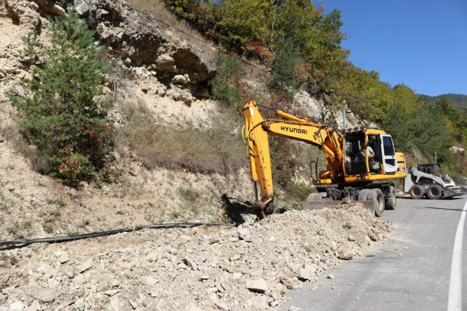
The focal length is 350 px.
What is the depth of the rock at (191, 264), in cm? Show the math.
Opposite edges: (184, 257), (197, 269)
Physical size ≈ 28.6 cm
Apparent size = √((197 - 184)² + (269 - 257)²) = 18 px
Distance from the camera = focal length · physical size / apparent size = 350 · 28.6 / 18 = 556.1 cm
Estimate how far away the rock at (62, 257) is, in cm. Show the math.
Opposite edges: (54, 255), (69, 255)
Physical size ≈ 25.5 cm
Apparent size = 69 - 54 = 15 px
Distance from the camera = focal length · physical size / apparent size = 350 · 25.5 / 15 = 595.0 cm
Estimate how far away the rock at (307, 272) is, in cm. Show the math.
Opposite edges: (298, 272), (315, 272)
Physical size ≈ 30.6 cm
Apparent size = 315 - 298 = 17 px
Distance from the camera = focal length · physical size / apparent size = 350 · 30.6 / 17 = 630.0 cm
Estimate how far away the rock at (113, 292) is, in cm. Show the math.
Opposite edges: (105, 294), (121, 289)
Physical size ≈ 22.9 cm
Apparent size = √((121 - 105)² + (294 - 289)²) = 17 px
Distance from the camera = focal length · physical size / apparent size = 350 · 22.9 / 17 = 471.5 cm
